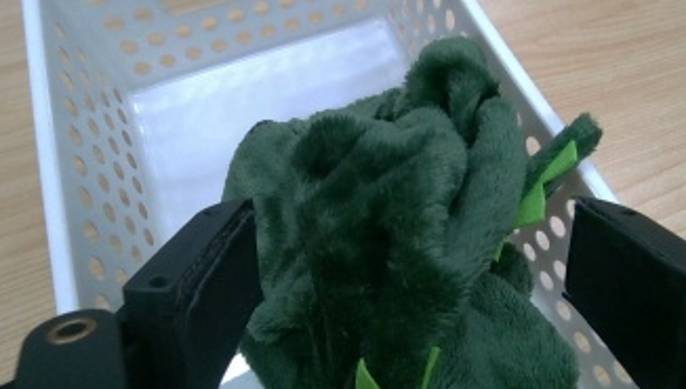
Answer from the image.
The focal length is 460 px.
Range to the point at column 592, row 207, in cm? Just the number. 9.1
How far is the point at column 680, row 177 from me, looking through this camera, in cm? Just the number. 22.6
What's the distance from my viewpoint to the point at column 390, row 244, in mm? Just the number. 106
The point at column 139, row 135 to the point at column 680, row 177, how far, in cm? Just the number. 28.3
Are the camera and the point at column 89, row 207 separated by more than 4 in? Yes
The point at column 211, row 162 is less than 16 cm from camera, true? No
